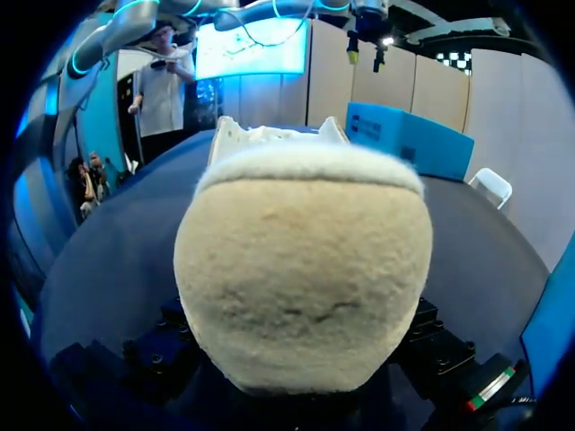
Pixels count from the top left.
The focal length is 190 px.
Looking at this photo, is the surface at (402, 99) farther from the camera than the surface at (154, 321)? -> yes
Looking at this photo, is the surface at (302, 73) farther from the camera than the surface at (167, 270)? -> yes
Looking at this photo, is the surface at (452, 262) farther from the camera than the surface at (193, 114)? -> no
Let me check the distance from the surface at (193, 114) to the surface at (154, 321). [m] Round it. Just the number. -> 2.3
